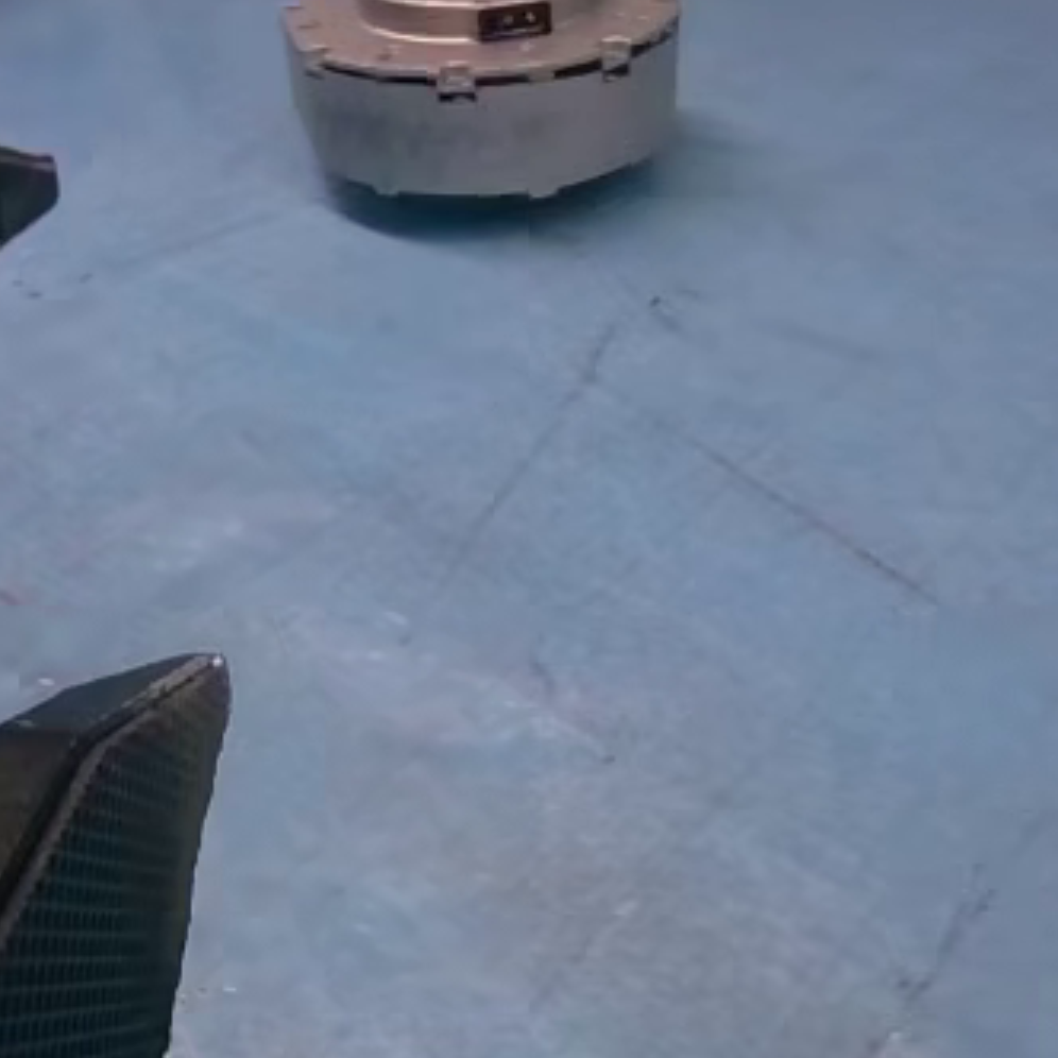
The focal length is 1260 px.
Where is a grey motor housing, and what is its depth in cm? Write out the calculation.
Location: (482, 68)
Edges: (291, 65), (673, 65)
Span in the image = 673 − 291 = 382 px
Real span ≈ 9.0 cm
Distance = focal length × real span / span in the image = 1260 × 9.0 / 382 = 29.7 cm
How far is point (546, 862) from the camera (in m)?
0.171
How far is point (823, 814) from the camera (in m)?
0.175
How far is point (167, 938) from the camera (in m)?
0.090
